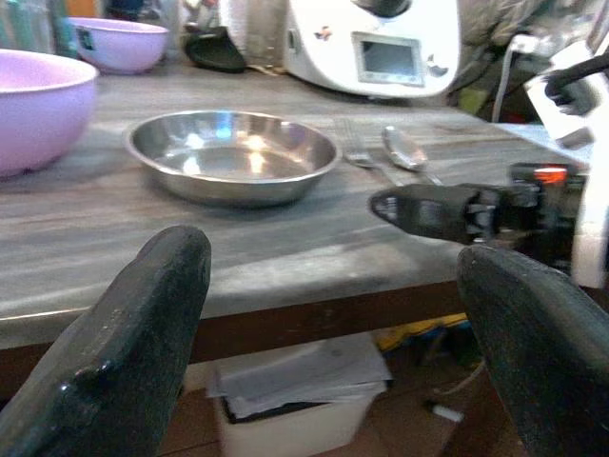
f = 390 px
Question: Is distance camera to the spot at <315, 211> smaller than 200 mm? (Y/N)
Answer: N

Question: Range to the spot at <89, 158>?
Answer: Approximately 30 cm.

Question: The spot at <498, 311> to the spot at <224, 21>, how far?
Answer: Roughly 74 cm.

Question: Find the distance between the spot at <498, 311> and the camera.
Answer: Approximately 8 cm.

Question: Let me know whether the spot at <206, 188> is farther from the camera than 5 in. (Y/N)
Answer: Y

